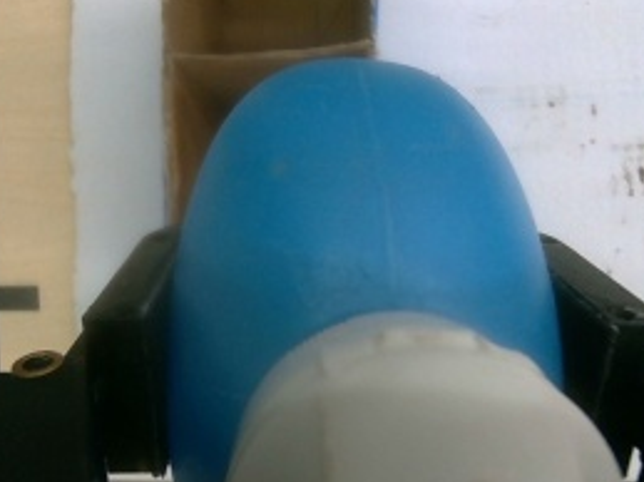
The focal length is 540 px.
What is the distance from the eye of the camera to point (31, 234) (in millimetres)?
441

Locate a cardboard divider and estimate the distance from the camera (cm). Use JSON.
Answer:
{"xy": [269, 58], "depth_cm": 25.6}

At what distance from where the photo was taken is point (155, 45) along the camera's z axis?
0.417m

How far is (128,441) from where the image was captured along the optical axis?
0.078 metres

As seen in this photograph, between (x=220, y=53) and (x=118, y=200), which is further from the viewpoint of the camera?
(x=118, y=200)

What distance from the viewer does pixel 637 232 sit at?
41.9 centimetres

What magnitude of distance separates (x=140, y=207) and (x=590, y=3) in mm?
375

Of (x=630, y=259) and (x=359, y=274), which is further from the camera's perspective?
(x=630, y=259)

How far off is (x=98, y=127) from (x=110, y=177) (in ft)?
0.134

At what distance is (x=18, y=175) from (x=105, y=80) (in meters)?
0.110

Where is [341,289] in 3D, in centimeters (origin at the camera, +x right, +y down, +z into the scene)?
(0.3, 0.6, 7.2)

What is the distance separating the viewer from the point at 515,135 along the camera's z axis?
0.415 m

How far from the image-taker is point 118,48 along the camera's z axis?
0.419 meters

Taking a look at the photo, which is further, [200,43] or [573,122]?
[573,122]

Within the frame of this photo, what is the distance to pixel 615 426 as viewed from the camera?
0.081 m

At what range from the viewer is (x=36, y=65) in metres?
0.431

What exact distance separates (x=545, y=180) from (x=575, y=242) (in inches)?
2.07

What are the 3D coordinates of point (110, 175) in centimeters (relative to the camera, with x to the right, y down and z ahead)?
(-17.0, -5.3, 42.6)
